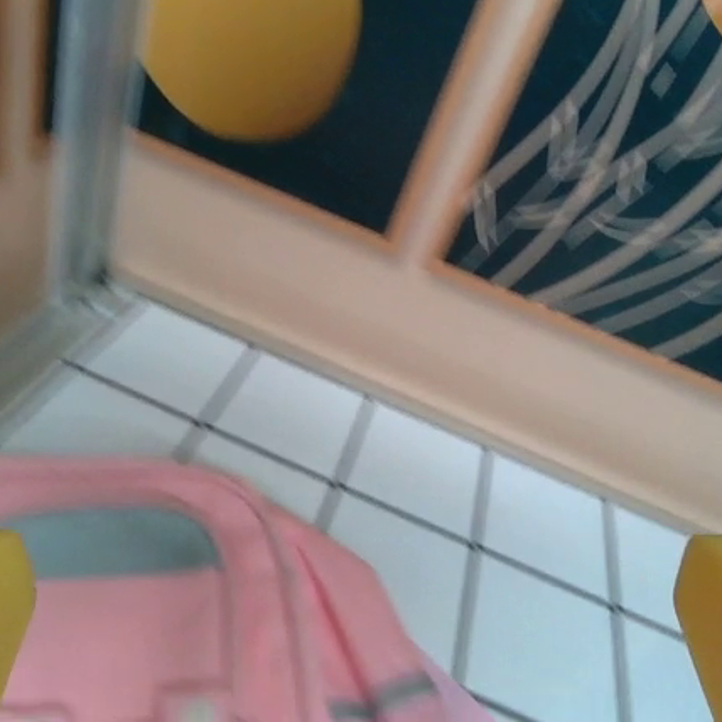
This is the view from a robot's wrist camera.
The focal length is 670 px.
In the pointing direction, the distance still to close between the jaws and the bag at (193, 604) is 12.5 cm.
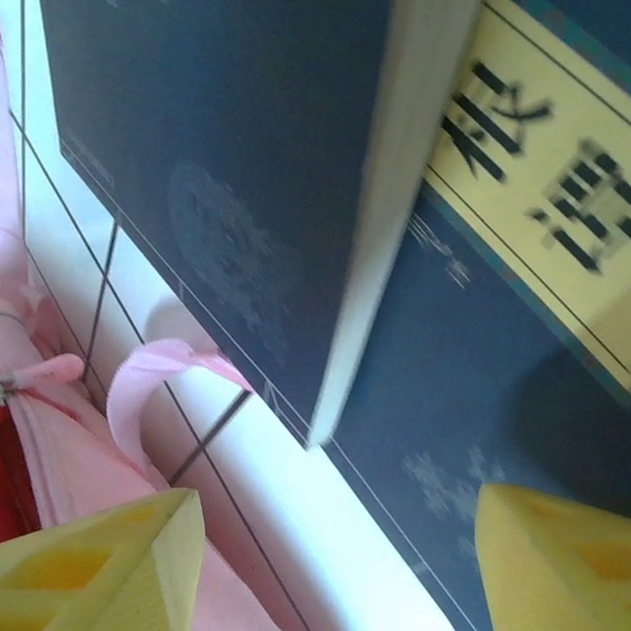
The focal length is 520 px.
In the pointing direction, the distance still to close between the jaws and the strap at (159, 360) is 11.7 cm.
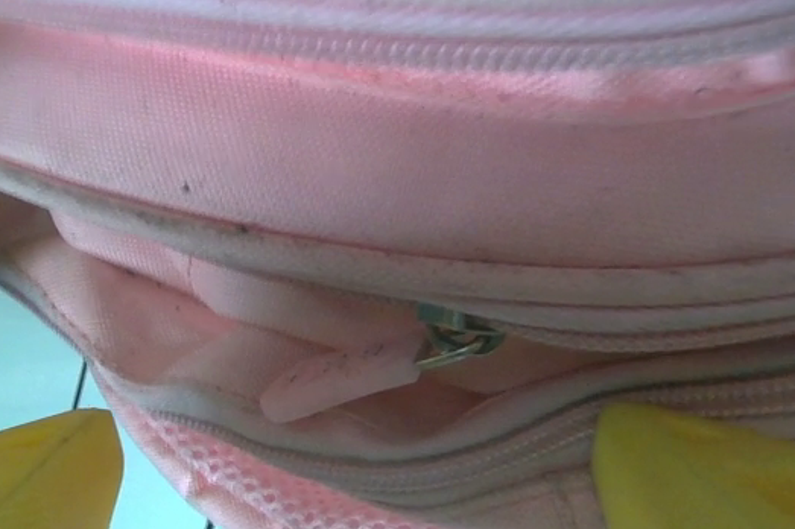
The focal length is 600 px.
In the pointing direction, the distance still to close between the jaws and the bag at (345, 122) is 1.1 cm.
